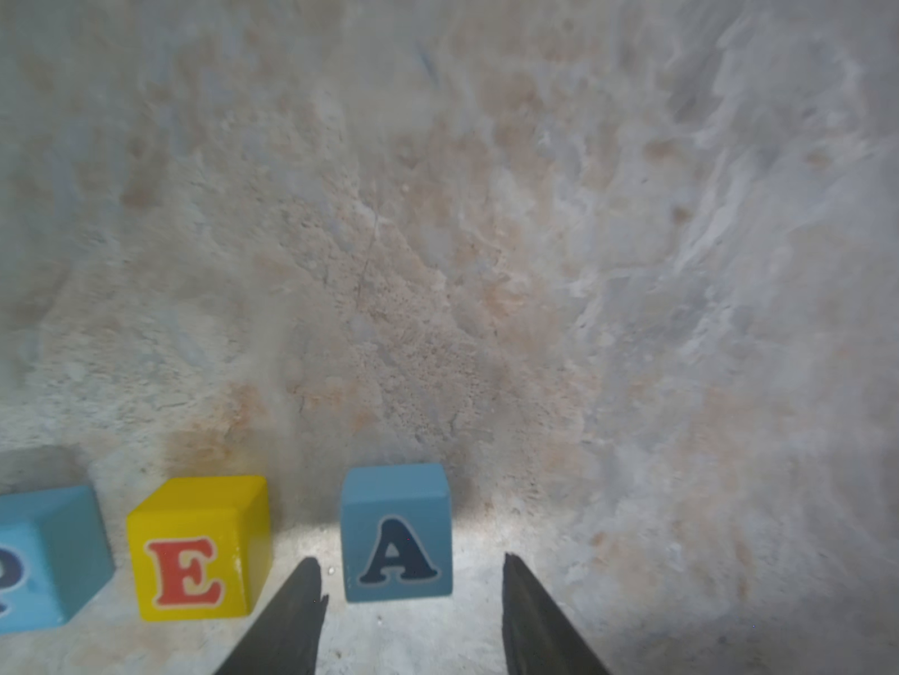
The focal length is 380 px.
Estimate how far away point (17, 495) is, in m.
0.10
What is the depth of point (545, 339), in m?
0.11
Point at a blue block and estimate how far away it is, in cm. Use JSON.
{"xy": [19, 556], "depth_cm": 9.2}
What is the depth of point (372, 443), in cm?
10.9
